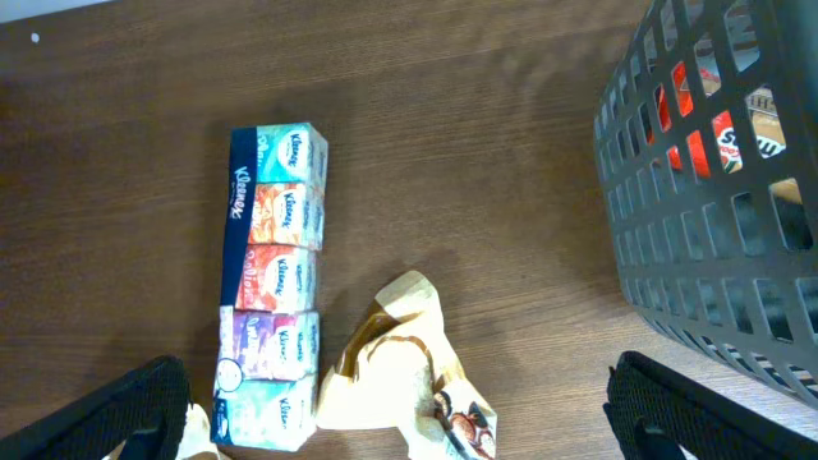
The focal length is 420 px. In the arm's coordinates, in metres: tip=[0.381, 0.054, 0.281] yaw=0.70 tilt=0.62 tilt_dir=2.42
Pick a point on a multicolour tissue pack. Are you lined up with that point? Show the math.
Multicolour tissue pack: pixel (274, 229)
Going straight down, the gripper lands at: (440, 320)
Error right in the image ≈ -0.135 m
Error up in the image ≈ 0.073 m
Image right, in the arm's axes = (cos(yaw), sin(yaw)) = (cos(0.70), sin(0.70)) = (0.765, 0.644)
Image up, in the arm's axes = (-sin(yaw), cos(yaw)) = (-0.644, 0.765)
Move = error right · image right + error up · image up = -0.135 · (0.765, 0.644) + 0.073 · (-0.644, 0.765) = (-0.150, -0.031) m
New position = tip + move = (0.381, 0.054) + (-0.150, -0.031) = (0.231, 0.023) m
Length of the move = √((-0.150)² + (-0.031)²) = 0.153 m
Lined up (within 0.02 m)? 0.153 ≥ 0.02, so no
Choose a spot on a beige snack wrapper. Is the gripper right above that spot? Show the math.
Beige snack wrapper: pixel (396, 383)
Going straight down, the gripper lands at: (440, 320)
Error right in the image ≈ -0.035 m
Error up in the image ≈ -0.051 m
Image right, in the arm's axes = (cos(yaw), sin(yaw)) = (cos(0.70), sin(0.70)) = (0.765, 0.644)
Image up, in the arm's axes = (-sin(yaw), cos(yaw)) = (-0.644, 0.765)
Move = error right · image right + error up · image up = -0.035 · (0.765, 0.644) + (-0.051) · (-0.644, 0.765) = (0.006, -0.062) m
New position = tip + move = (0.381, 0.054) + (0.006, -0.062) = (0.387, -0.008) m
Length of the move = √(0.006² + (-0.062)²) = 0.062 m
Lined up (within 0.02 m)? 0.062 ≥ 0.02, so no
